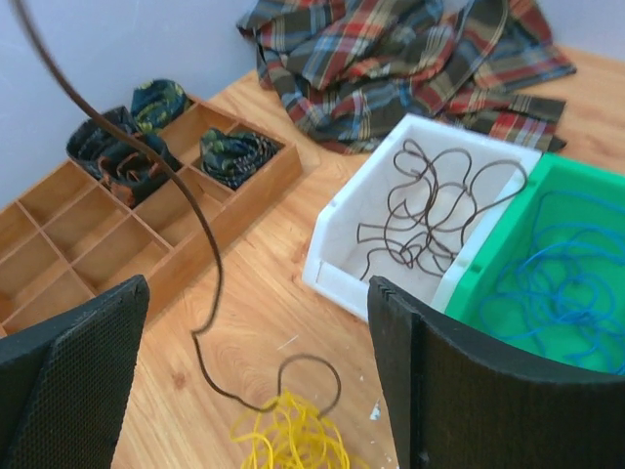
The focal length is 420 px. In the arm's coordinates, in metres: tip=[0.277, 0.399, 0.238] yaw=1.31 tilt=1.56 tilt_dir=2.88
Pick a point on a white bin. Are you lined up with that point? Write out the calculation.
White bin: pixel (332, 257)
Going straight down, the gripper lands at: (338, 440)
Offset right in the picture ≈ 0.013 m
Offset up in the picture ≈ 0.143 m
Picture right, in the arm's axes = (cos(yaw), sin(yaw)) = (cos(1.31), sin(1.31)) = (0.258, 0.966)
Picture up, in the arm's axes = (-sin(yaw), cos(yaw)) = (-0.966, 0.258)
Move = offset right × picture right + offset up × picture up = 0.013 × (0.258, 0.966) + 0.143 × (-0.966, 0.258) = (-0.135, 0.049) m
Goal = tip + move = (0.277, 0.399) + (-0.135, 0.049) = (0.142, 0.448) m
Distance to move = √((-0.135)² + 0.049²) = 0.144 m
Lined up (within 0.02 m)? 0.144 ≥ 0.02, so no
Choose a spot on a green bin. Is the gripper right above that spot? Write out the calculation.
Green bin: pixel (555, 174)
Going straight down, the gripper lands at: (338, 440)
Offset right in the picture ≈ 0.194 m
Offset up in the picture ≈ 0.161 m
Picture right, in the arm's axes = (cos(yaw), sin(yaw)) = (cos(1.31), sin(1.31)) = (0.258, 0.966)
Picture up, in the arm's axes = (-sin(yaw), cos(yaw)) = (-0.966, 0.258)
Move = offset right × picture right + offset up × picture up = 0.194 × (0.258, 0.966) + 0.161 × (-0.966, 0.258) = (-0.105, 0.229) m
Goal = tip + move = (0.277, 0.399) + (-0.105, 0.229) = (0.172, 0.628) m
Distance to move = √((-0.105)² + 0.229²) = 0.252 m
Lined up (within 0.02 m)? 0.252 ≥ 0.02, so no
